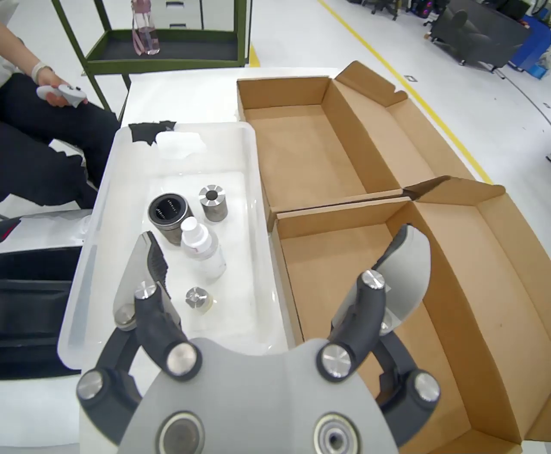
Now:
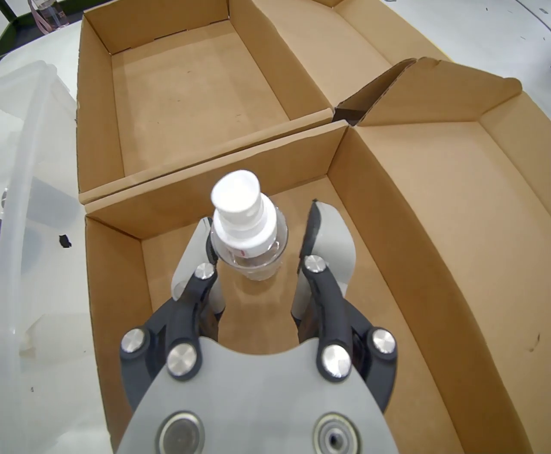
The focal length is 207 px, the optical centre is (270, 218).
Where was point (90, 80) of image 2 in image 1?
hidden
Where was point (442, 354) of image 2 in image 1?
[450, 331]
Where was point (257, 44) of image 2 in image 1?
[346, 132]
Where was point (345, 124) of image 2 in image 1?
[409, 199]
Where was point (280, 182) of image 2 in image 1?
[360, 222]
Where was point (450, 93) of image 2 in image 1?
[463, 191]
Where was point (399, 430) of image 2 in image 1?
hidden
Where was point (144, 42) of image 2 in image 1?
[263, 106]
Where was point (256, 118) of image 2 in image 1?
[342, 178]
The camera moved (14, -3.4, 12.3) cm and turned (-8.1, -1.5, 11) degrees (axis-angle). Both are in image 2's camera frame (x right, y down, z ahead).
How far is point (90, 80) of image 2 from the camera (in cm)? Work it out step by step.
In image 1: hidden, so can't triangulate
Estimated depth ≈ 21.7 cm
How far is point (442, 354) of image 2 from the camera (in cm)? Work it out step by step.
In image 1: (450, 331)
Lens distortion: too large to triangulate
Estimated depth ≈ 13.9 cm
